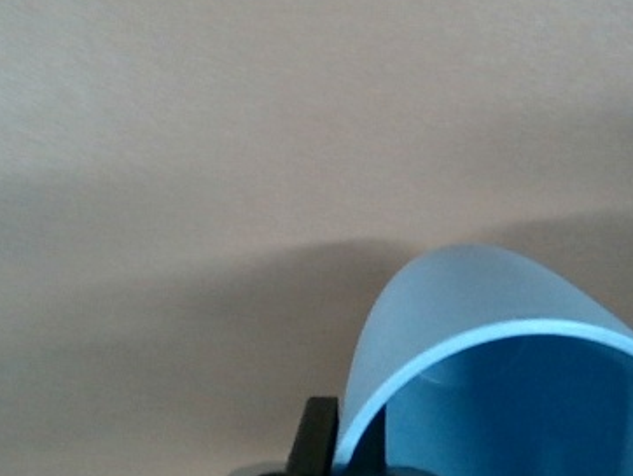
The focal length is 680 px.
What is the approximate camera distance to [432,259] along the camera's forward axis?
226 millimetres

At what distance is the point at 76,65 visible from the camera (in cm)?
26.6

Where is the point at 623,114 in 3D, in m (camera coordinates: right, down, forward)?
(0.123, -0.049, 0.258)

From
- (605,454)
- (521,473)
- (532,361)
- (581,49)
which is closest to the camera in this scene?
(605,454)

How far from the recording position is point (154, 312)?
28.4 cm

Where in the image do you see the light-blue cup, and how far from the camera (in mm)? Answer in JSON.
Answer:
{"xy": [556, 431], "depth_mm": 198}

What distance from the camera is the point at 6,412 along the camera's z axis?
0.295 metres

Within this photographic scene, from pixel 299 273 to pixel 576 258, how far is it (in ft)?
0.373

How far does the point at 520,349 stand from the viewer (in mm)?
243

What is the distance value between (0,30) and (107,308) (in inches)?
4.49

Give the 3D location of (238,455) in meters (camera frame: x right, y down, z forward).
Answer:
(-0.032, 0.092, 0.294)

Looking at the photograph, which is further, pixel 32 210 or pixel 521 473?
pixel 32 210

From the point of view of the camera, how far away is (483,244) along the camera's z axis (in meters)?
0.271

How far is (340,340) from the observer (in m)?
0.282

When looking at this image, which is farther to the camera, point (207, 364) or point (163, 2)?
point (207, 364)

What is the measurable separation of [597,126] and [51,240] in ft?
0.728

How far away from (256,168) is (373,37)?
0.068 metres

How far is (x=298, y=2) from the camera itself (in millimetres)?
257
